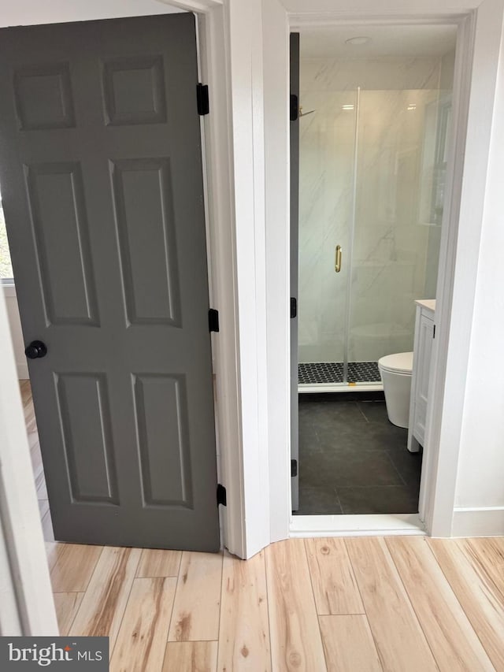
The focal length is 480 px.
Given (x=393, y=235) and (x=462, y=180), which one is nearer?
(x=462, y=180)

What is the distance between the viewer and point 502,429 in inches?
83.9

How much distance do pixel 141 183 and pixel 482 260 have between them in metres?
1.35

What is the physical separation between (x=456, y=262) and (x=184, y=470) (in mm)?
1411

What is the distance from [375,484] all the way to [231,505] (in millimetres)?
955

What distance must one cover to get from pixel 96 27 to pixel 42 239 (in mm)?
757

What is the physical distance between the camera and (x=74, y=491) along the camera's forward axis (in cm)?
216

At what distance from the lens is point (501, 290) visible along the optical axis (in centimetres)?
196

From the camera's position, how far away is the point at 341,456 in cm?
294

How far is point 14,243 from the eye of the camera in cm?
187

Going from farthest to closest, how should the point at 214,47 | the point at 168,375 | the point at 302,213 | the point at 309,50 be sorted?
the point at 302,213, the point at 309,50, the point at 168,375, the point at 214,47

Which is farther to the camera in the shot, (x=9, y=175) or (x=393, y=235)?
(x=393, y=235)

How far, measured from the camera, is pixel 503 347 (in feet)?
6.65

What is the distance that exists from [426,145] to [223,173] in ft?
8.96

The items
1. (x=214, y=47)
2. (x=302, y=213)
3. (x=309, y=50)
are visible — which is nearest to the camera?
(x=214, y=47)

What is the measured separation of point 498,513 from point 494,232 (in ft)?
4.17

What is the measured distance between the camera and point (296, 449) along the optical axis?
2316mm

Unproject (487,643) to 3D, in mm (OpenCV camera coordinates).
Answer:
(820, 1072, 1683)

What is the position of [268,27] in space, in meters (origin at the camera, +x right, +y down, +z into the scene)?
(0.06, -1.07, 1.67)

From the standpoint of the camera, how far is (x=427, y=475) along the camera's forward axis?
2221mm

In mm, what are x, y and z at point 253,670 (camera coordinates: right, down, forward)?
(7, 1114, 1604)

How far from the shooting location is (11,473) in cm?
64

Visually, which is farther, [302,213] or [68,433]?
[302,213]
